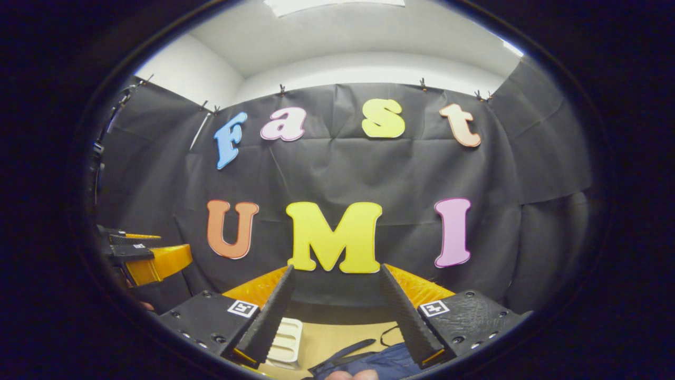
<question>Depth of the surface at <472, 235> from the viewer? (Unit: centimeters) Digits only.</question>
<answer>53</answer>
<question>Tell me the distance from the camera to the surface at <357, 170>. (Unit: centimeters) Digits only.</question>
<answer>67</answer>
<question>For this image, determine the depth of the surface at <345, 291>. (Unit: centimeters) Digits only.</question>
<answer>59</answer>
<question>Calculate the distance from the surface at <357, 170> to the surface at <345, 291>. (Unit: centimeters) Digits only.</question>
<answer>53</answer>
<question>Ranking the surface at <272, 179> and the surface at <392, 250> by distance from the camera, which comes out farther?</question>
<answer>surface at <272, 179></answer>
<question>For the surface at <300, 97> and the surface at <444, 155>, how much farther from the camera is the first? (Unit: centimeters) Digits only.</question>
<answer>17</answer>
<question>dist the surface at <272, 179> to the surface at <444, 155>? (Unit: centimeters) Digits only.</question>
<answer>75</answer>
